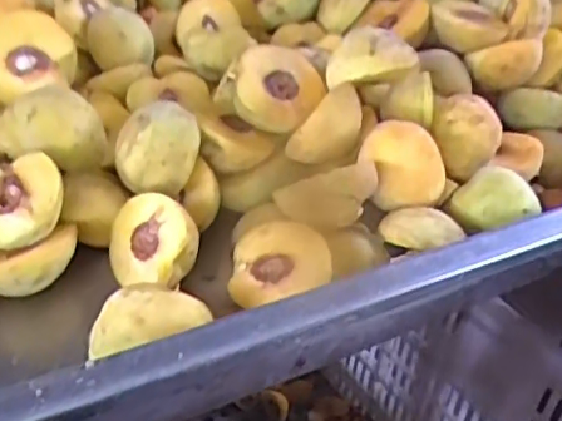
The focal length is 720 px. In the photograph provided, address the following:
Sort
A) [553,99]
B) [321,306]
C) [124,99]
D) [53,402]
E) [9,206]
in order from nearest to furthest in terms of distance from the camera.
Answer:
[53,402], [321,306], [9,206], [124,99], [553,99]

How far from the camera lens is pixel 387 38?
0.47 metres

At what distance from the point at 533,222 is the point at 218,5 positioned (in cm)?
32.4

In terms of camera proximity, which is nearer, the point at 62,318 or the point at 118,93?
the point at 62,318

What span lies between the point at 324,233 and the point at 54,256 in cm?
16.2

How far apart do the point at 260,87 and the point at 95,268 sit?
0.537 ft

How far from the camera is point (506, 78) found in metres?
0.59

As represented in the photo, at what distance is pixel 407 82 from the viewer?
1.642ft

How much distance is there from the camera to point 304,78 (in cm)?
50.3

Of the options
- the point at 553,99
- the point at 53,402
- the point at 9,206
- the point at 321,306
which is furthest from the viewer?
the point at 553,99

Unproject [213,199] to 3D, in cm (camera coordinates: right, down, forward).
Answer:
(-4.4, -0.7, 47.2)

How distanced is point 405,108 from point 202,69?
0.559ft

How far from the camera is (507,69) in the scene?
1.925 feet

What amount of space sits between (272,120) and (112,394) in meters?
0.22

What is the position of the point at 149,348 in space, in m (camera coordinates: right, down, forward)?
(-0.064, 0.067, 0.347)

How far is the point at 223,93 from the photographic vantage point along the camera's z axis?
1.662ft

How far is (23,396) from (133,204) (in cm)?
15.7

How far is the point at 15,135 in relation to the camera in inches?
18.07

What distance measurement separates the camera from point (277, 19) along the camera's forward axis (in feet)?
2.14

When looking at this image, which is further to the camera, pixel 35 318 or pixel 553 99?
pixel 553 99

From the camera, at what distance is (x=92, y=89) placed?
1.860ft

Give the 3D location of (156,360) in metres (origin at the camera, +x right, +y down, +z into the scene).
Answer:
(-0.060, 0.071, 0.340)

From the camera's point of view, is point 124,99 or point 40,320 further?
point 124,99
